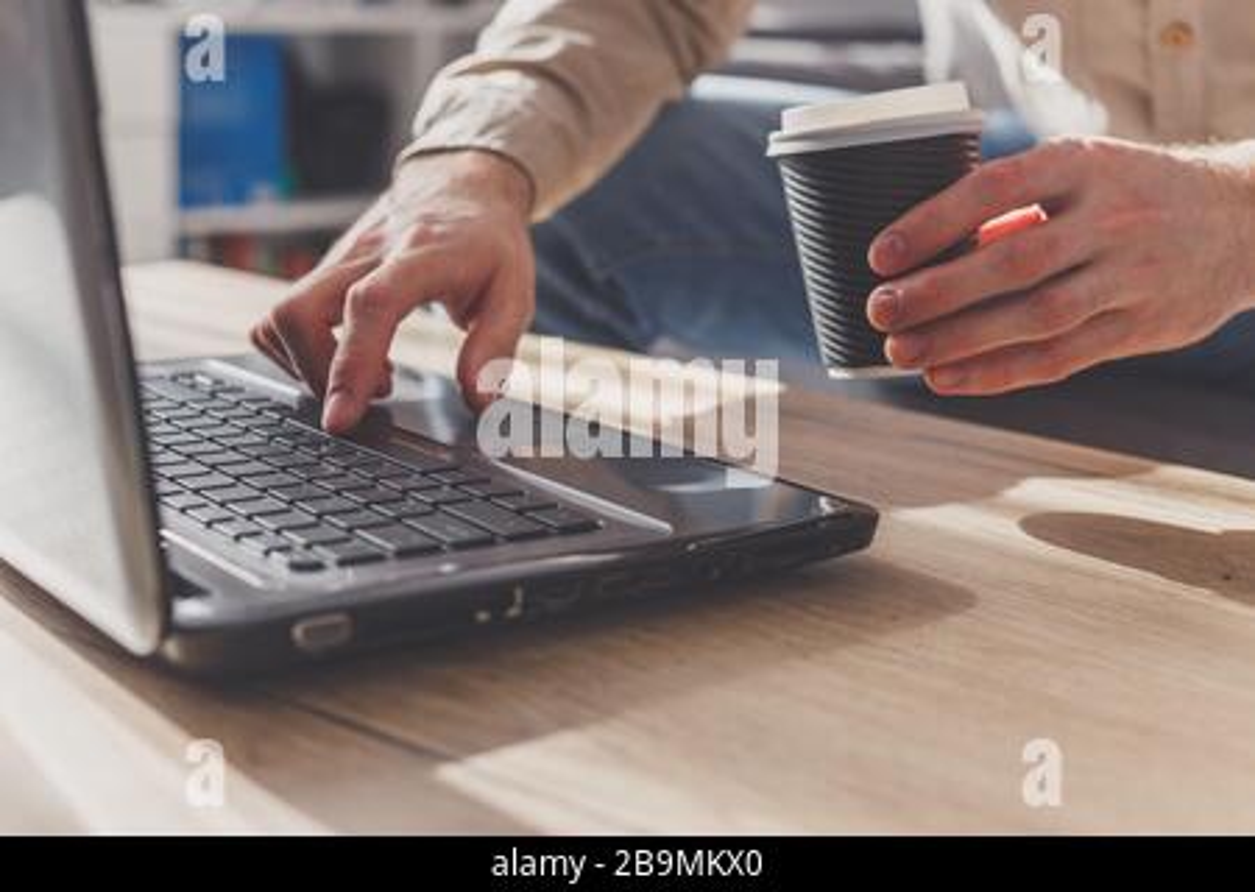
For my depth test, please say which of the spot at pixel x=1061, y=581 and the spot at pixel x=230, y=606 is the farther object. the spot at pixel x=1061, y=581
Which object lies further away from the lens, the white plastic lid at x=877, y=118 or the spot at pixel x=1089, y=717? the white plastic lid at x=877, y=118
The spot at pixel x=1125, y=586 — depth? 106.5 cm
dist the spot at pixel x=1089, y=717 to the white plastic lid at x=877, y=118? 31.9 cm
